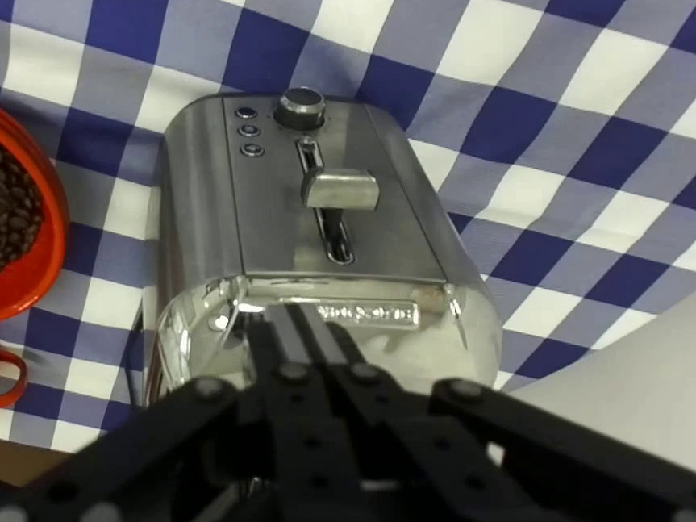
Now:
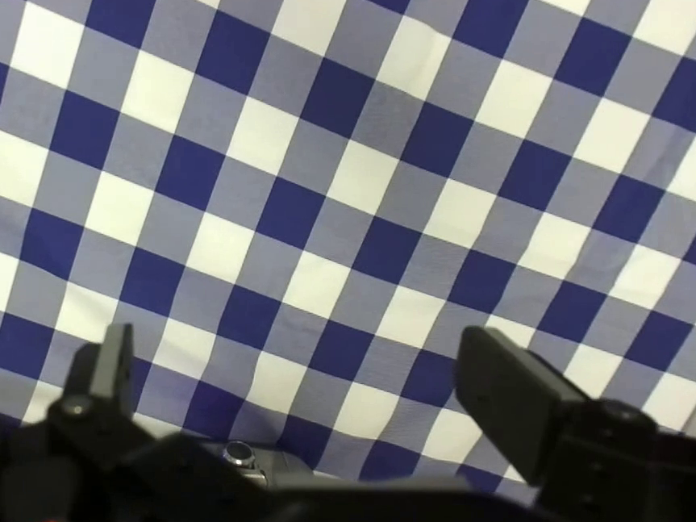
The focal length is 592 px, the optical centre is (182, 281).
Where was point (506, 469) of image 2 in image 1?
[674, 121]
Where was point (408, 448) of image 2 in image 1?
[539, 97]
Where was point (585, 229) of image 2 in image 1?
out of view
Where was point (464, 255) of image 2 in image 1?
out of view
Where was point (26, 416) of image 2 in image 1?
[7, 81]
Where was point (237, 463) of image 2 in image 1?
[301, 112]
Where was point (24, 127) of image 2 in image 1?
out of view
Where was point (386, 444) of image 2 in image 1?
[509, 93]
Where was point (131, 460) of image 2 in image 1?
on the gripper
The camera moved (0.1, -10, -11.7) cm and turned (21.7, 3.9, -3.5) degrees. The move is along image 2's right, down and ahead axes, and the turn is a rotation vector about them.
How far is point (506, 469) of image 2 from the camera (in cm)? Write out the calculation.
Same point in image 1: (674, 121)
Lens distortion: small
Corrected for the turn = (674, 121) rotated by (-21.7, -3.9, 3.5) degrees = (603, 378)
Parallax in x = 603 - 506 = 97 px
Pixels from centre = 603 - 182 = 421 px
Depth = (focal length * move right - pixels from centre * move ahead) / parallax = (592 * 0.1 - 421 * (-11.7)) / 97 = (59.2 - (-4925.7)) / 97 = 4984.9 / 97 = 51.4 cm
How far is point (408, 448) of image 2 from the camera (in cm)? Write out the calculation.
Same point in image 1: (539, 97)
Lens distortion: small
Corrected for the turn = (539, 97) rotated by (-21.7, -3.9, 3.5) degrees = (478, 348)
Parallax in y = 348 - 448 = -100 px
Pixels from centre = 348 - 281 = 67 px
Depth = (focal length * move down - pixels from centre * move ahead) / parallax = (592 * (-10) - 67 * (-11.7)) / (-100) = (-5920 - (-783.9)) / (-100) = -5136.1 / (-100) = 51.4 cm
